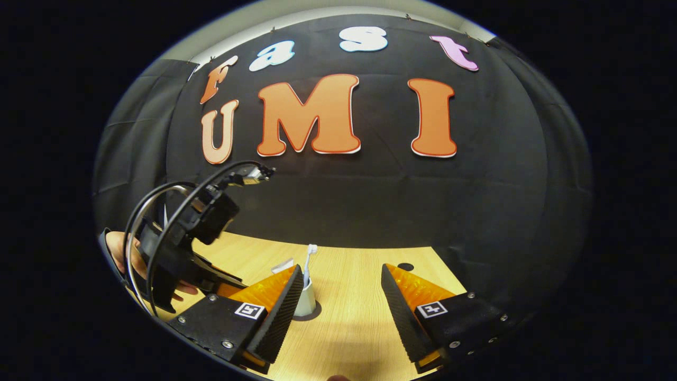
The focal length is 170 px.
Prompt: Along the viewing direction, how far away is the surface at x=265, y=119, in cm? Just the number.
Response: 50.4

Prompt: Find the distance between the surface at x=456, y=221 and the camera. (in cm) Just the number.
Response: 48.6

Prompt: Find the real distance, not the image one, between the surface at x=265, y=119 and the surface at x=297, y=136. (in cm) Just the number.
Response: 16.0

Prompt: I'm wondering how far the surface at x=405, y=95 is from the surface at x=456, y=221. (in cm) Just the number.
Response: 50.2

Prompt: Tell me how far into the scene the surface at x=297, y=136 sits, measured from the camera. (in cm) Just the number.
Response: 49.5

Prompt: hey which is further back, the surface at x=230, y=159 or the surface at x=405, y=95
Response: surface at x=230, y=159

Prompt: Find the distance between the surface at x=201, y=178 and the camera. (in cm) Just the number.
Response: 67.8

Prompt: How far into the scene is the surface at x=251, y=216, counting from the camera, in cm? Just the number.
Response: 65.4

